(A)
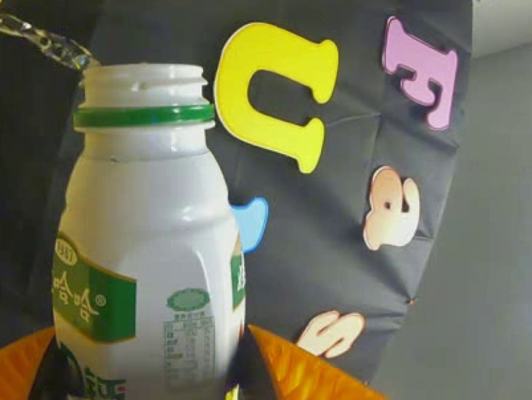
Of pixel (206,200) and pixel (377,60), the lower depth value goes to pixel (206,200).
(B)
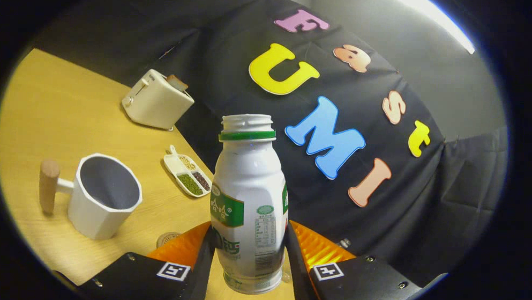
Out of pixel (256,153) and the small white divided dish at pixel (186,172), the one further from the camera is the small white divided dish at pixel (186,172).
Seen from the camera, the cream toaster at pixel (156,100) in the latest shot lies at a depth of 47.3 cm.
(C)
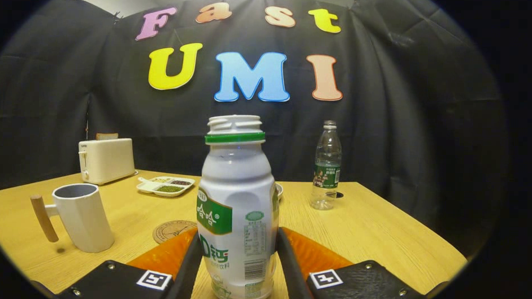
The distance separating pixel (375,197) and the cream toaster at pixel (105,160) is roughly 92.6 cm.
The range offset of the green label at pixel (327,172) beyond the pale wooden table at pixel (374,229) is 12.2 cm.
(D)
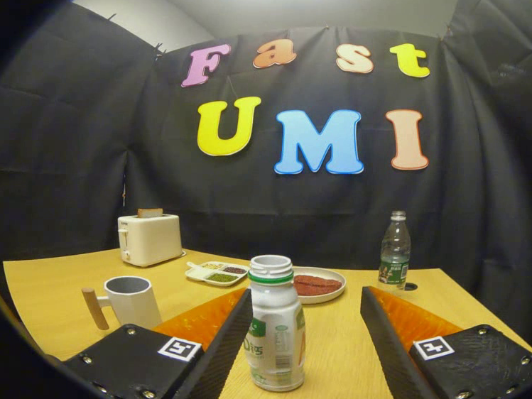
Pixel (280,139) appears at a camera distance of 97.9 cm.
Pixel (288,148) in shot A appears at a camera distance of 103.9 cm.
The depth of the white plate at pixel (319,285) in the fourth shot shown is 50.0 cm.
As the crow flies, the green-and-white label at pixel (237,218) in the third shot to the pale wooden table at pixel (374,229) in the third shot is 32.1 cm.
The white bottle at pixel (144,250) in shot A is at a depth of 9.8 cm.
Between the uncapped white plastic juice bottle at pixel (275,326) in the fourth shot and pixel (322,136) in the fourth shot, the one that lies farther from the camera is pixel (322,136) in the fourth shot.
